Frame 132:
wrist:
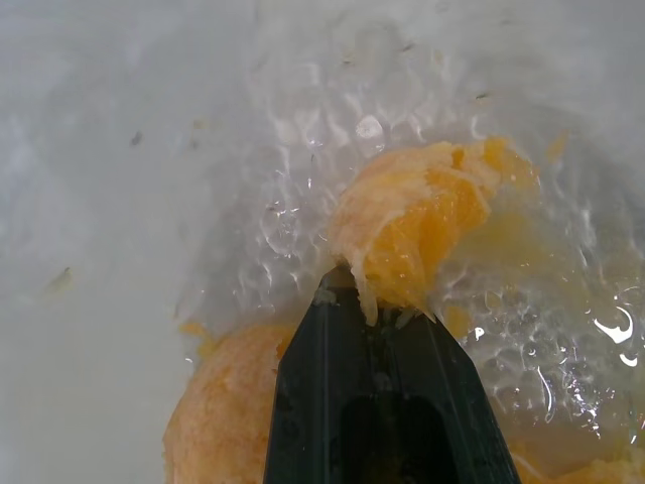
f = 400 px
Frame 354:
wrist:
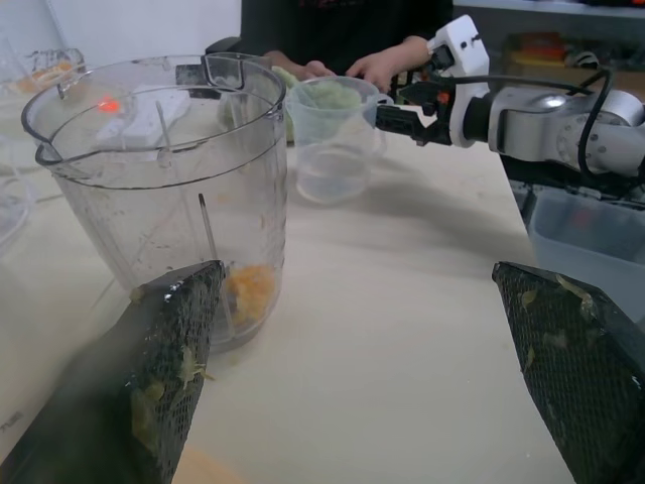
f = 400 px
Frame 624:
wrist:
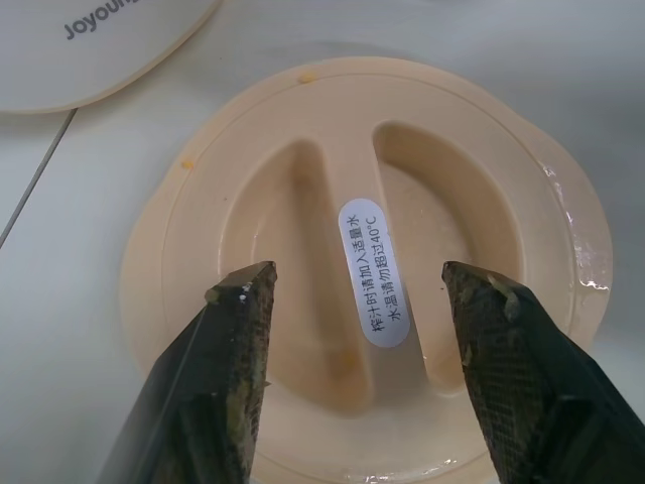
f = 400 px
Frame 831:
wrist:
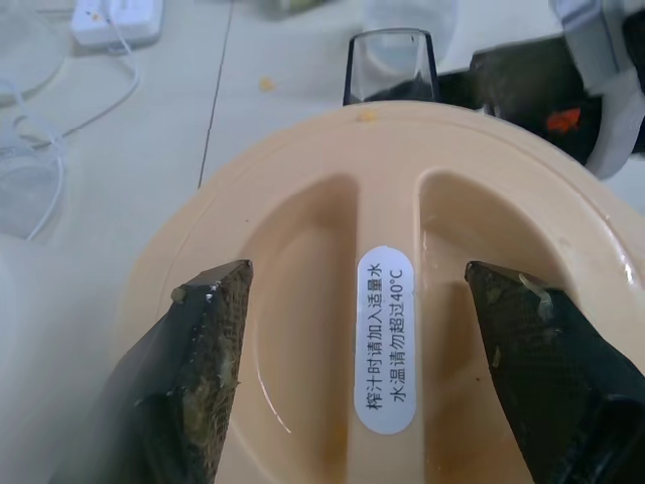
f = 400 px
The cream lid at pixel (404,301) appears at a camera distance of 90 mm.
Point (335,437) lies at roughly 99 mm from the camera.
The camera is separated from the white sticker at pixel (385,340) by 87 mm.
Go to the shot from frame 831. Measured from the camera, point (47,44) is 396 mm away.
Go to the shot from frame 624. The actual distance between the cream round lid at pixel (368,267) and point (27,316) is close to 116 mm.
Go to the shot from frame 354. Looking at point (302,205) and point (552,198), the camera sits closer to point (302,205).
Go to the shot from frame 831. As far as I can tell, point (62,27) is 417 mm from the camera.
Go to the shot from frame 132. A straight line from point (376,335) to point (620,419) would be 66 mm long.
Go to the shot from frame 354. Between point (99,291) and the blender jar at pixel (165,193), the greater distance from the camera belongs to point (99,291).
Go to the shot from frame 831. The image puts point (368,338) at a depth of 88 mm.
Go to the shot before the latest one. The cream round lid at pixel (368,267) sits 103 mm from the camera.
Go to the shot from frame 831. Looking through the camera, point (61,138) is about 364 mm away.
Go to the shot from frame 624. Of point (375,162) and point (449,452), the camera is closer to point (449,452).
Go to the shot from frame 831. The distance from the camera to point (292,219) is 117 mm.
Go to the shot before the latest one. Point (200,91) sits 148 mm from the camera.
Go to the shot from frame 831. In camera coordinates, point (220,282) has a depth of 83 mm.
